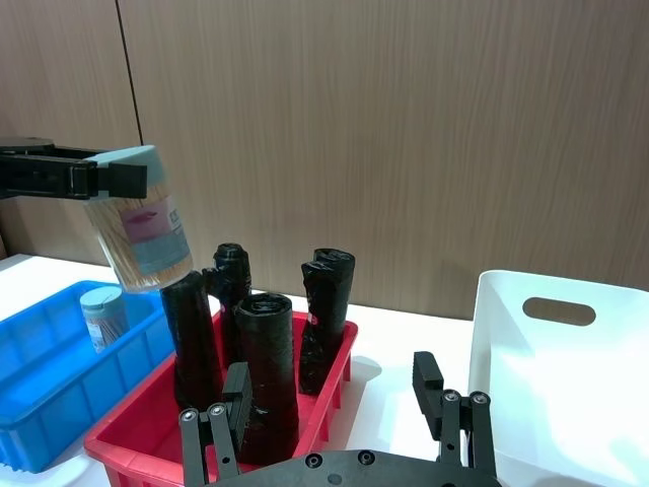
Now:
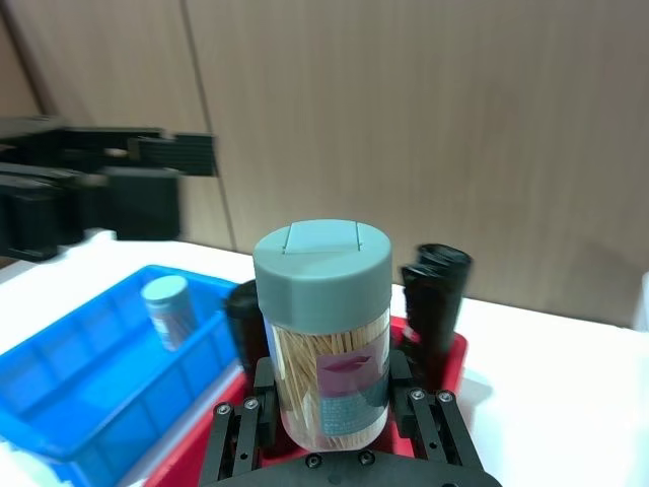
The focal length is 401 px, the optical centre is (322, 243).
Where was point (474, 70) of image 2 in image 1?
[361, 124]
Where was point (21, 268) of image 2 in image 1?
out of view
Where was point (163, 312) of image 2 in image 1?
[98, 317]
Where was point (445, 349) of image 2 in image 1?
[339, 330]
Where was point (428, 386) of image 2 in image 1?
[324, 358]
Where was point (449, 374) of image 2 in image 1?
[342, 350]
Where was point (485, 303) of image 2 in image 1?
[381, 310]
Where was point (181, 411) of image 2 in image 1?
[114, 400]
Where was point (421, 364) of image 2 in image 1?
[320, 343]
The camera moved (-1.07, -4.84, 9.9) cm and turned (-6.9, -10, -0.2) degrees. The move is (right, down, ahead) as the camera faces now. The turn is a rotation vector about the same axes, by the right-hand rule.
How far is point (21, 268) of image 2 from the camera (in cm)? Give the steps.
In image 1: out of view, so can't triangulate
Estimated depth ≈ 71.8 cm
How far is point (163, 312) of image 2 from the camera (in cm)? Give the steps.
In image 1: (98, 317)
Lens distortion: small
Corrected for the turn = (98, 317) rotated by (6.9, 10, 0.2) degrees = (185, 264)
Shift in y = 264 − 312 = -48 px
Pixels from centre = 264 − 243 = 21 px
Depth = (focal length × move down − pixels from centre × move ahead) ÷ shift = (401 × (-4.84) − 21 × 9.9) ÷ (-48) = (-1940.84 − 207.9) ÷ (-48) = -2148.74 ÷ (-48) = 44.8 cm
